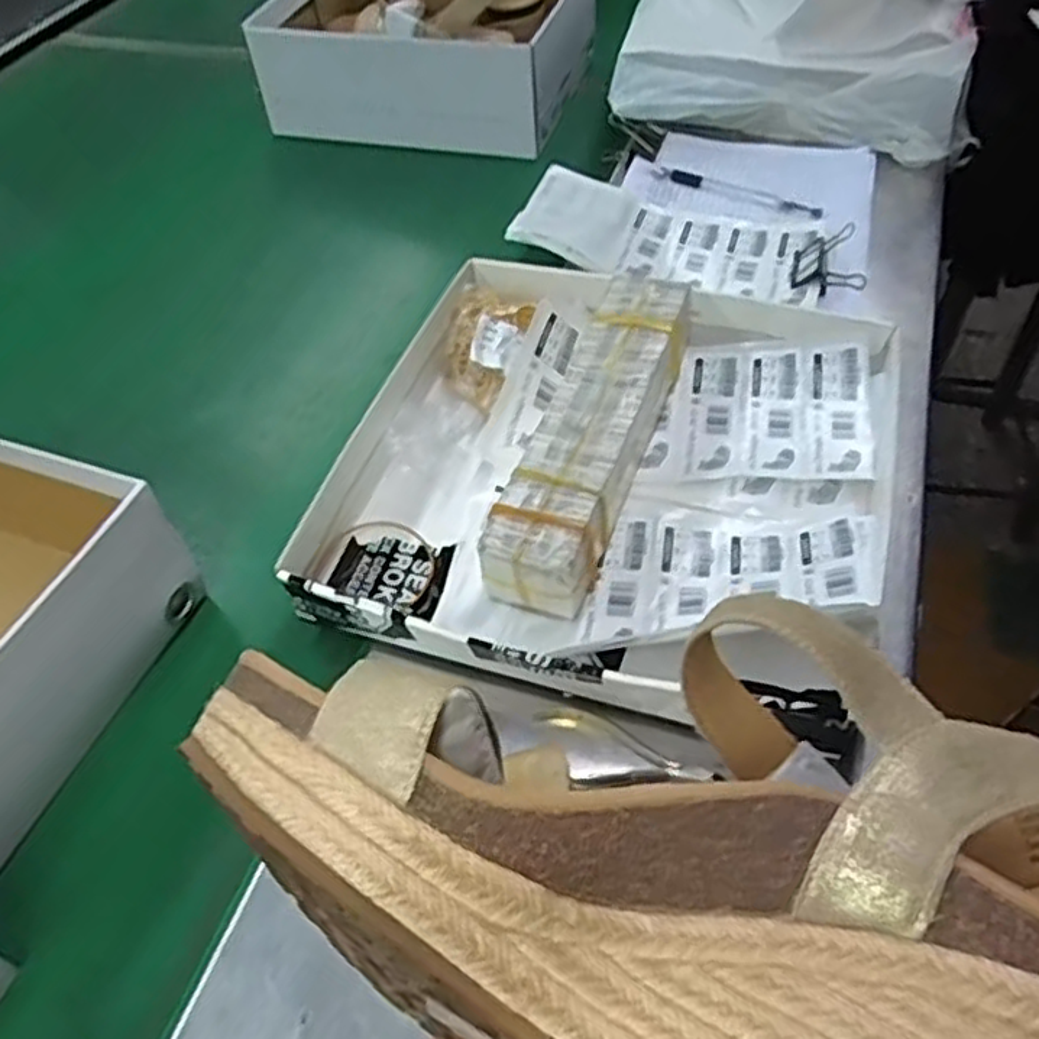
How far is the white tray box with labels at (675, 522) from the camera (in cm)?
56.0
